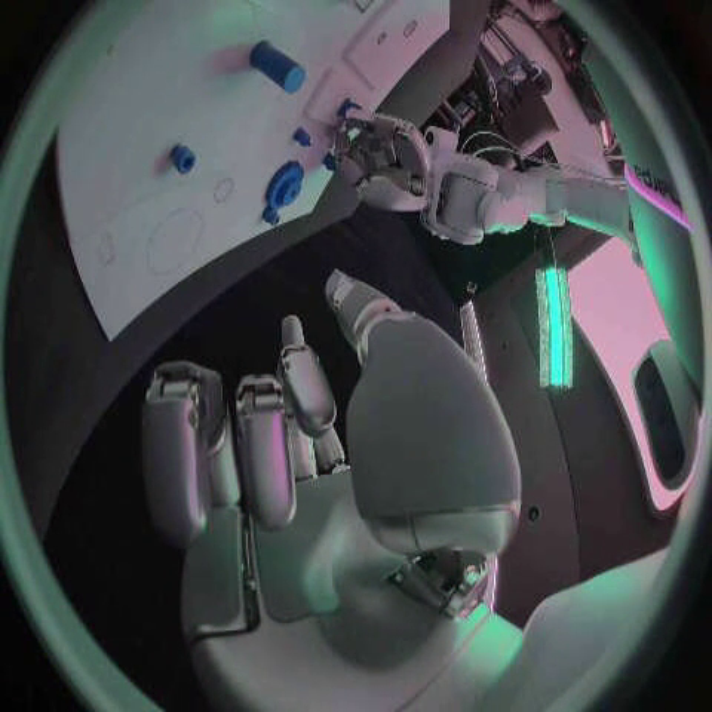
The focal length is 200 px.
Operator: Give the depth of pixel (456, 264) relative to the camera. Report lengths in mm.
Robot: 2166 millimeters.
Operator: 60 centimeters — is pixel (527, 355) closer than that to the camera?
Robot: No.
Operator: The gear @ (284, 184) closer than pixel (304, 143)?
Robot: No.
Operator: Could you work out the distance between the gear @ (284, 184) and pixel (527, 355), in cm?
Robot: 206.3 centimeters.
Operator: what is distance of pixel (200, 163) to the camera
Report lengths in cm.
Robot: 10.3 centimeters.
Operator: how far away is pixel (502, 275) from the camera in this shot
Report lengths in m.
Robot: 2.030 meters.
